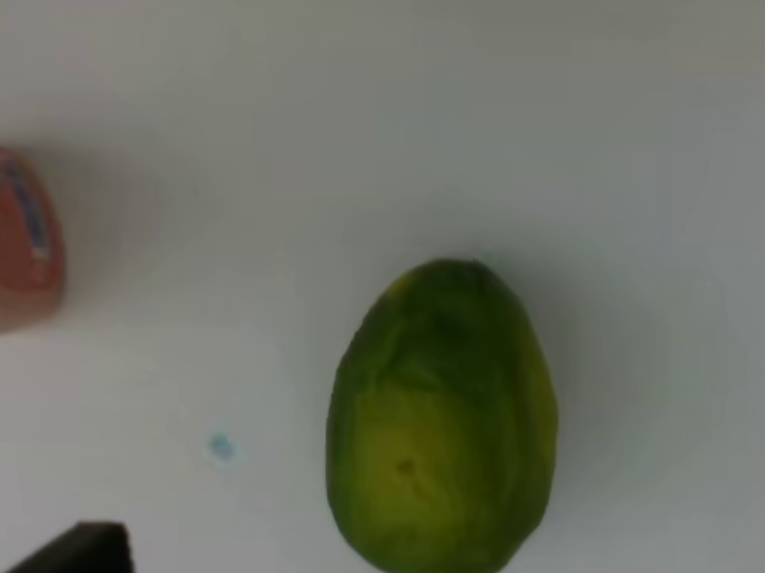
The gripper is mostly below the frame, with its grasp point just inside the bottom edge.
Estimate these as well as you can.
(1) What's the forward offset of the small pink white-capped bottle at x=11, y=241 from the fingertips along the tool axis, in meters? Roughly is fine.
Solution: It's 0.14 meters.
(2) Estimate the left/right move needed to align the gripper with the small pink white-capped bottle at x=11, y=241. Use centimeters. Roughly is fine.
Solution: Looks like 12 centimeters to the left.
